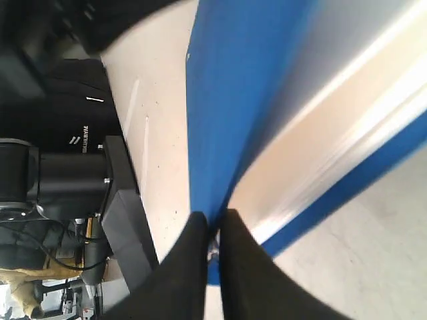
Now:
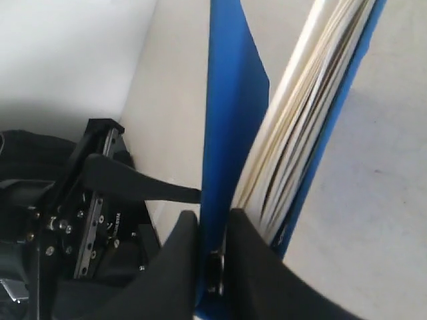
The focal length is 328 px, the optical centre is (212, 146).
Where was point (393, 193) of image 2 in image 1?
[390, 13]
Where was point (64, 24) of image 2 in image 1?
out of view
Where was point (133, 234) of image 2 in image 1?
[99, 146]
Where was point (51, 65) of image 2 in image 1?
out of view
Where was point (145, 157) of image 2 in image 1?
[115, 63]
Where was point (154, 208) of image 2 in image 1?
[124, 118]
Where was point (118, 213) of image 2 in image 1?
[85, 126]
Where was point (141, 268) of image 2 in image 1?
[106, 180]
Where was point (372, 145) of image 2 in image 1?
out of view
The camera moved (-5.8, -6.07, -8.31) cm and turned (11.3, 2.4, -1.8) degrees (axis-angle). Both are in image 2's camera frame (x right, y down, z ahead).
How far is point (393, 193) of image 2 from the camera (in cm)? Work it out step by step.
In image 1: (390, 13)
Lens distortion: small
Corrected for the turn = (390, 13) rotated by (-11.3, -2.4, 1.8) degrees = (366, 90)
Disparity in y = 90 - 193 = -103 px
Pixels from centre = 90 - 146 = -56 px
Depth = (focal length * move down - pixels from centre * move ahead) / disparity = (328 * (-6.07) - (-56) * (-8.31)) / (-103) = (-1990.96 - 465.36) / (-103) = -2456.32 / (-103) = 23.8 cm
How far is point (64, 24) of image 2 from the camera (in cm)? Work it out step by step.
In image 1: out of view, so can't triangulate
Depth ≈ 74.7 cm
